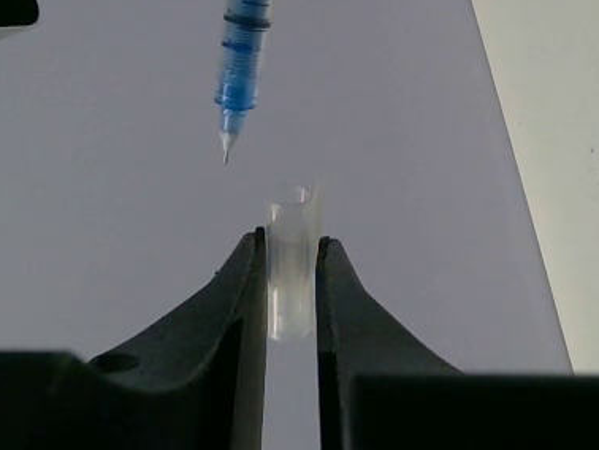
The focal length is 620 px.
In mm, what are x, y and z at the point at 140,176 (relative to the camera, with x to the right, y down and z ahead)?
(-166, -51, 653)

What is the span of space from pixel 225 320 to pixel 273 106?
23.14 inches

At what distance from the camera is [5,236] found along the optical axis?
0.641 meters

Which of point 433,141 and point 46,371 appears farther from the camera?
point 433,141

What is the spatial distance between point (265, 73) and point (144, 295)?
0.869 ft

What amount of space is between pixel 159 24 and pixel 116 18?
1.87 inches

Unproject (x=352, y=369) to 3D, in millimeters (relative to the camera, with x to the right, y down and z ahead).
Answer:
(6, 17, 74)

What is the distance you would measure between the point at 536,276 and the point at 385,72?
10.66 inches

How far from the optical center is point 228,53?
0.124 meters

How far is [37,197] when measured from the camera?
0.646 meters

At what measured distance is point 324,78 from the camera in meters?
0.668

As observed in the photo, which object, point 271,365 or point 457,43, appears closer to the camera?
point 271,365

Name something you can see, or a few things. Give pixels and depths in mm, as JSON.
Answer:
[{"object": "pen cap", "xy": [290, 270], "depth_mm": 143}]

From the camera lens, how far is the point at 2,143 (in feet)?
2.140

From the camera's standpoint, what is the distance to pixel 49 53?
664 millimetres

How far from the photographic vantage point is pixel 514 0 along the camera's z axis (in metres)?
0.570

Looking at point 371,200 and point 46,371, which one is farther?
point 371,200

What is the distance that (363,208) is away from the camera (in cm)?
65.2
